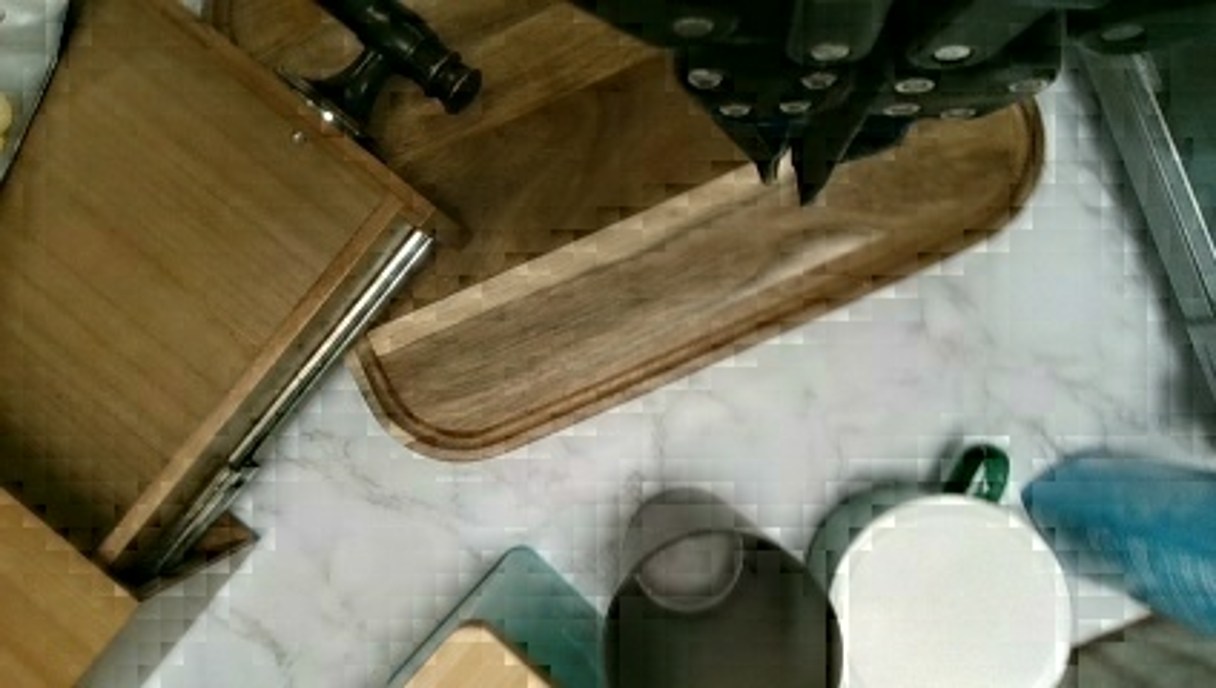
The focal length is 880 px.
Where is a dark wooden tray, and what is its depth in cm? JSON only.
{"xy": [689, 302], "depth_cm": 48.3}
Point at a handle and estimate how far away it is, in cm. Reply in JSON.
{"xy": [400, 50], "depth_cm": 40.8}
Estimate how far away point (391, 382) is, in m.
0.478
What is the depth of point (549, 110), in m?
0.482
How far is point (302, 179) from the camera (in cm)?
46.1
